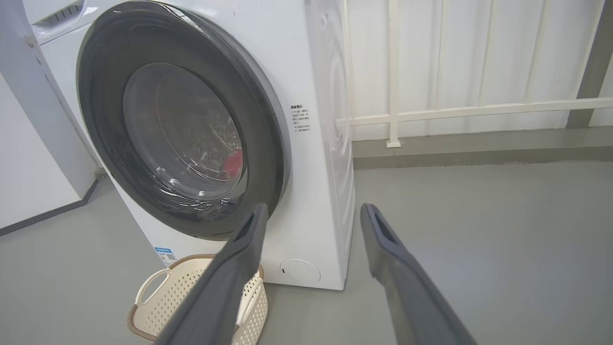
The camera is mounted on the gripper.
(1) Depth to the white railing at 454,112, please.
Solution: 104.3 cm
(2) I'd like the distance from the camera to the spot at 377,85.
Solution: 106.9 cm
(3) What is the distance between the camera and the spot at 429,80?
Solution: 103.3 cm
(4) So how far away from us is the spot at 49,274 in this picture?
Solution: 83.9 cm
(5) What is the distance between the spot at 350,25 and the white railing at 454,112, measured point to point?
Solution: 59.5 cm
